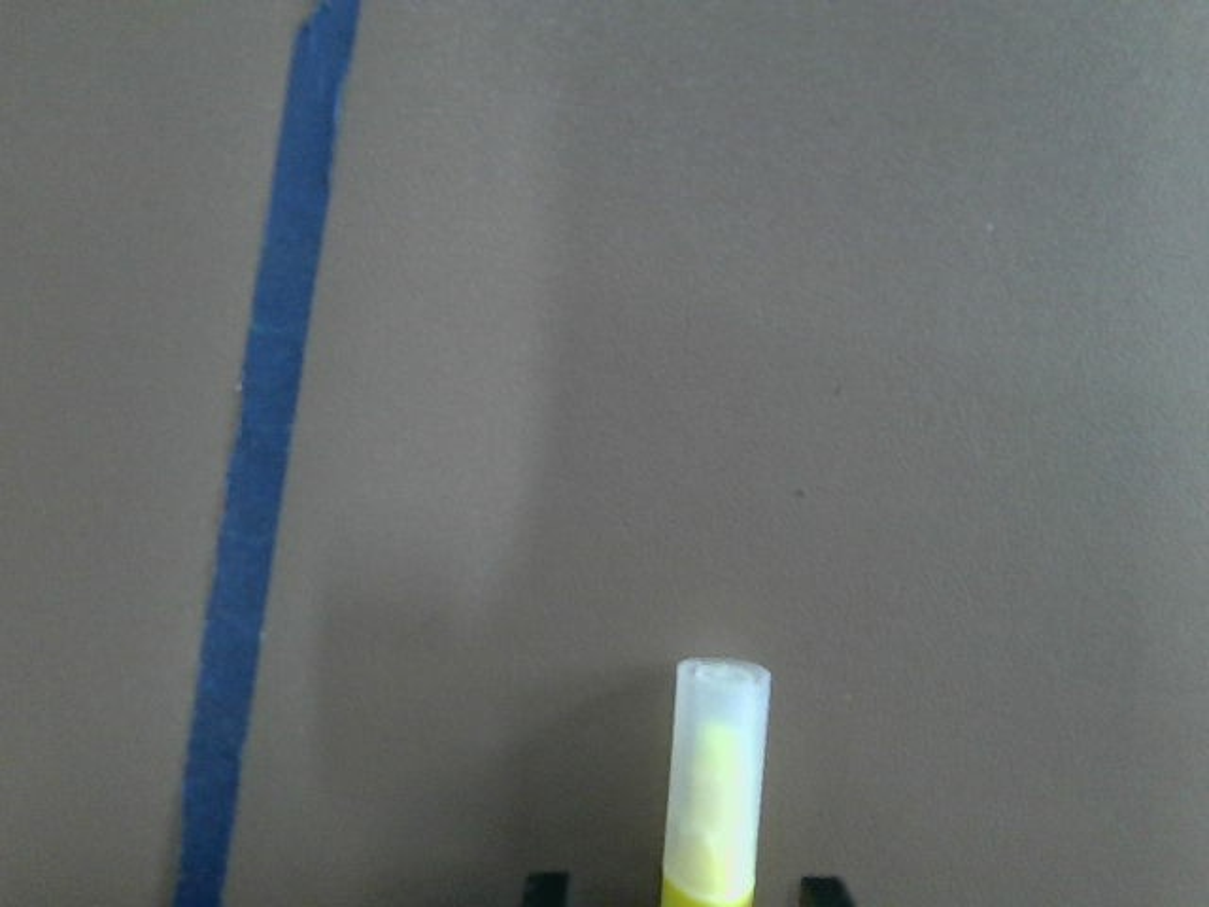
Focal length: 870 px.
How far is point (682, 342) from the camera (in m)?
0.15
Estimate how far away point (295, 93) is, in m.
0.15
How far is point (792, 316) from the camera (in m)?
0.15
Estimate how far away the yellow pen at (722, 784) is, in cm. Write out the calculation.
Physical span ~ 1.5 cm
Edge pixels: (669, 780), (759, 787)
Span in pixels = sqrt((759 - 669)**2 + (787 - 780)**2) = 90 px
Depth = focal length * physical span / span in pixels = 870 * 1.5 / 90 = 14.5 cm
